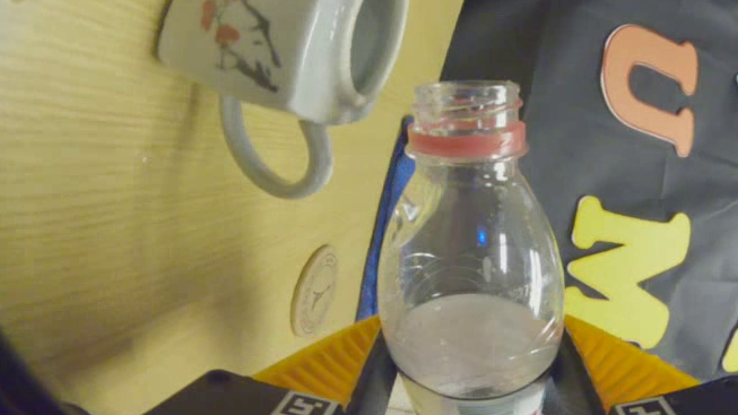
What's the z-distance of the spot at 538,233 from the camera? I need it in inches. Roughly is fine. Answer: 4 in.
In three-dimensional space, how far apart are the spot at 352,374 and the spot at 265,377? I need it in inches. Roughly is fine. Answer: 1 in.
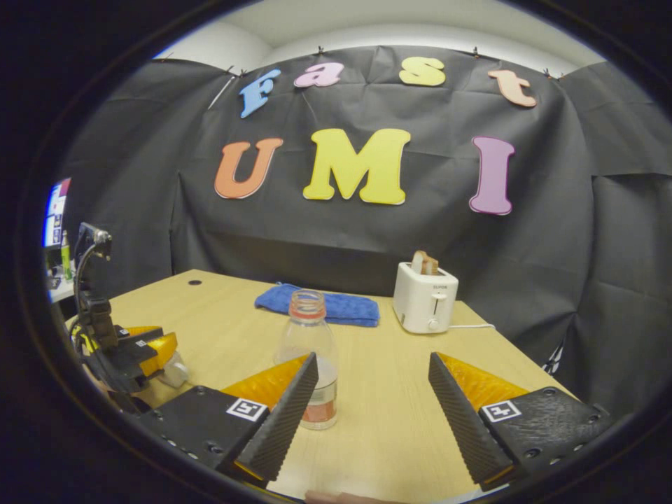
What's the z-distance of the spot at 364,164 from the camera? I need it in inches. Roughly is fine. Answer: 28 in.
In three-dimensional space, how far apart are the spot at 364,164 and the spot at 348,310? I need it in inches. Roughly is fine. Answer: 21 in.
